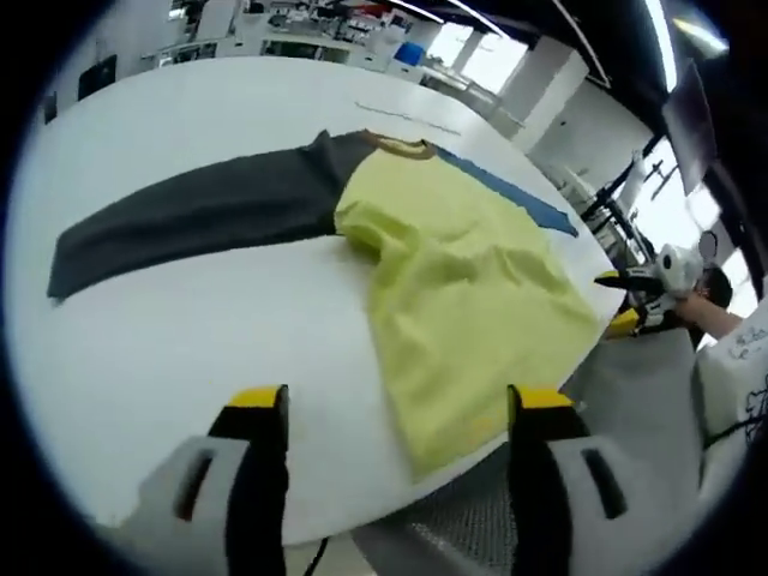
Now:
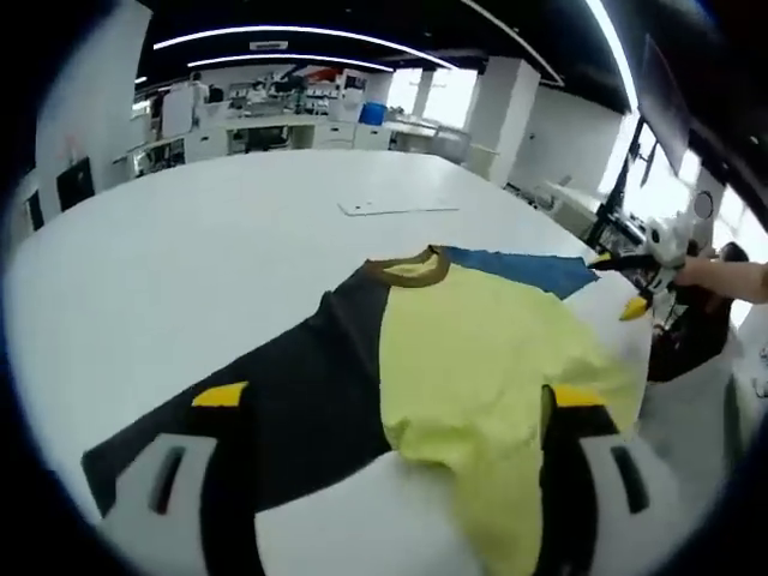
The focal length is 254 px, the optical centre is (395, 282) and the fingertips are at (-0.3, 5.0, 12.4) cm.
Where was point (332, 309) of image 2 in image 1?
[323, 144]
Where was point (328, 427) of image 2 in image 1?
[288, 203]
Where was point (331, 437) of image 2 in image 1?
[288, 210]
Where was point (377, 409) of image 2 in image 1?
[335, 204]
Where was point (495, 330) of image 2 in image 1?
[458, 201]
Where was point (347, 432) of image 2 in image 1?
[303, 210]
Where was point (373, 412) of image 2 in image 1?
[331, 203]
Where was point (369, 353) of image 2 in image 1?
[342, 173]
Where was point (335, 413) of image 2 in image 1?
[299, 197]
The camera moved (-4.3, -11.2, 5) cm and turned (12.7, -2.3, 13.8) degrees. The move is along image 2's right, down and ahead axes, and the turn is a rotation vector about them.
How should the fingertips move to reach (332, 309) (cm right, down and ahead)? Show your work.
Same point in image 1: (323, 144)
Lens distortion: too large to triangulate
Depth by eye ≈ 26.5 cm
Right of the camera ≈ -6.7 cm
Down from the camera ≈ 3.0 cm
Offset = (right, down, depth) - fingertips = (-6.7, 3.0, 26.5) - (-0.3, 5.0, 12.4) = (-6.4, -2.0, 14.1) cm
Between the fingers? no
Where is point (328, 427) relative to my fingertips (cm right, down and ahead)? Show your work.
Same point in image 1: (288, 203)
Lens distortion: too large to triangulate
Depth by eye ≈ 17.0 cm
Right of the camera ≈ -5.2 cm
Down from the camera ≈ 11.4 cm
Offset = (right, down, depth) - fingertips = (-5.2, 11.4, 17.0) - (-0.3, 5.0, 12.4) = (-4.9, 6.4, 4.6) cm
Between the fingers? no
